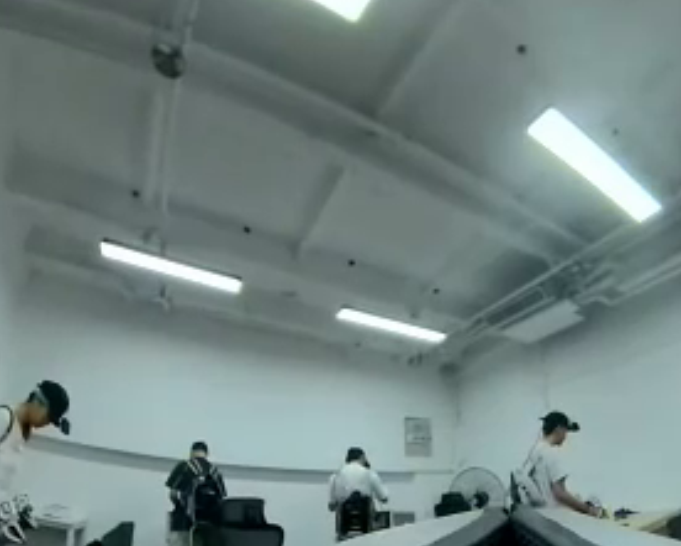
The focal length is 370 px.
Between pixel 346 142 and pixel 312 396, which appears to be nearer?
pixel 346 142

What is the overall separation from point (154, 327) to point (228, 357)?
2.923 ft

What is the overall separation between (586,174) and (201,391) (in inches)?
167.67

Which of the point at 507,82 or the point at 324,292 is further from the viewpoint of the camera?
the point at 324,292

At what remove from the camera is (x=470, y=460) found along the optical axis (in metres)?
4.500

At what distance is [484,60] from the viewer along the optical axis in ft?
7.428

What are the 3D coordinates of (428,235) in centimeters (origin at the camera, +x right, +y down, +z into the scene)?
(82.4, -37.2, 362.2)

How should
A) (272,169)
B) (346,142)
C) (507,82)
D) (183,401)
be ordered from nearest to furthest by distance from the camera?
(507,82)
(346,142)
(272,169)
(183,401)

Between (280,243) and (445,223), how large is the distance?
5.389 ft

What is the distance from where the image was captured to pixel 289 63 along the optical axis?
8.361 feet

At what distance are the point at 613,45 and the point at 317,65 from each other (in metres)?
1.985

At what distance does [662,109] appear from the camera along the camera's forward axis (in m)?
2.085

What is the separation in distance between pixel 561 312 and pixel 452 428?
260.9cm

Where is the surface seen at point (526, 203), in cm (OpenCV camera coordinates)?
(165.3, -68.9, 315.7)

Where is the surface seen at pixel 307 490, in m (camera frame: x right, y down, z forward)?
(-0.529, 2.445, 4.089)

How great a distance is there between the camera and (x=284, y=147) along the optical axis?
3.033 metres

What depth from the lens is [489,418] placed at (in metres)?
4.419

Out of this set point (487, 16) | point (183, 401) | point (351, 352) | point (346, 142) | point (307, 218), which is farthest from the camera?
point (351, 352)

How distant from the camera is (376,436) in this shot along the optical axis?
15.123 ft

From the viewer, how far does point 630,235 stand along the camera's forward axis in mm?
2718

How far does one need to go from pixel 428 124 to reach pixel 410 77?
45.4 centimetres

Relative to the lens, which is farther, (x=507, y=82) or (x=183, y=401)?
(x=183, y=401)

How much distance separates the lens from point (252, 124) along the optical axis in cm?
289.6
